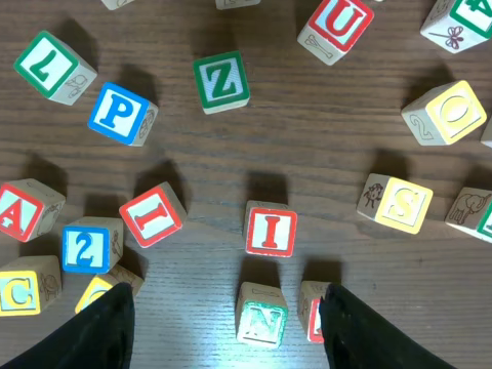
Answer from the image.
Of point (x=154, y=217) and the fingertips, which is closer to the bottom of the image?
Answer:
the fingertips
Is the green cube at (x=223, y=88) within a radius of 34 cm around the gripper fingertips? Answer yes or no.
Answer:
yes
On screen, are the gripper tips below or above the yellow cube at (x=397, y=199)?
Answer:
below
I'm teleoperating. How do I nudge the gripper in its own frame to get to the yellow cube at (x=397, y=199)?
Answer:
right: 10.9 cm; down: 2.7 cm; forward: 11.2 cm
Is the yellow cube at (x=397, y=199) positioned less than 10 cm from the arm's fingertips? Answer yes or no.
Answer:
no
